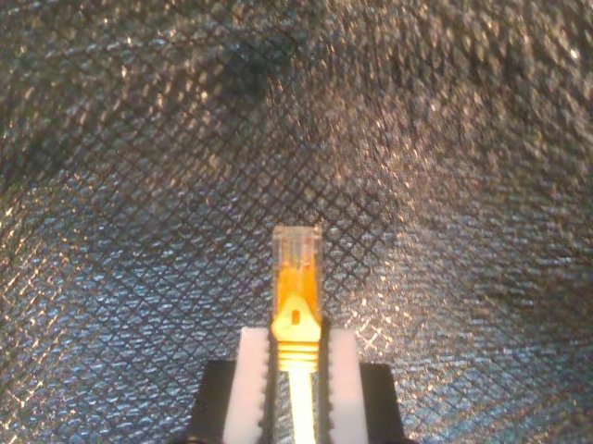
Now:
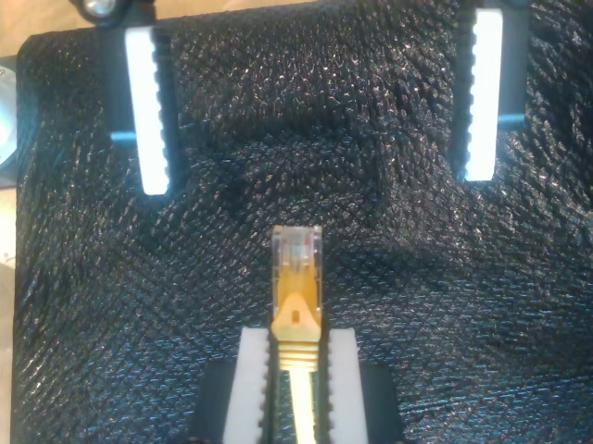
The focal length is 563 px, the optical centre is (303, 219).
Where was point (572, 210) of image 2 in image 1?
out of view
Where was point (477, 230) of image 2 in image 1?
[493, 154]
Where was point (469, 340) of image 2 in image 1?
[465, 291]
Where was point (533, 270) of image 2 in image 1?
[556, 207]
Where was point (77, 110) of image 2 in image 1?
out of view
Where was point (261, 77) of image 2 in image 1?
out of view
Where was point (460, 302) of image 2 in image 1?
[459, 243]
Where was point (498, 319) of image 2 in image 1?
[503, 266]
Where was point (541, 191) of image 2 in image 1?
[583, 102]
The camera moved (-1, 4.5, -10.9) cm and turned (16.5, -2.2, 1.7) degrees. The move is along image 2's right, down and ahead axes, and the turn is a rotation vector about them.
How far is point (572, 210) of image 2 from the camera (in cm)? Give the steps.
In image 1: out of view, so can't triangulate
Depth by eye ≈ 43.2 cm
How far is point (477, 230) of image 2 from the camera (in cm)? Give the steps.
In image 1: (493, 154)
Lens distortion: small
Corrected for the turn = (493, 154) rotated by (-16.5, 2.2, -1.7) degrees = (519, 312)
Disparity in y = 312 - 230 = 82 px
Pixels from centre = 312 - 219 = 93 px
Depth = (focal length · move down - pixels from centre · move ahead) / disparity = (563 · 4.5 - 93 · (-10.9)) / 82 = (2533.5 - (-1013.7)) / 82 = 3547.2 / 82 = 43.3 cm
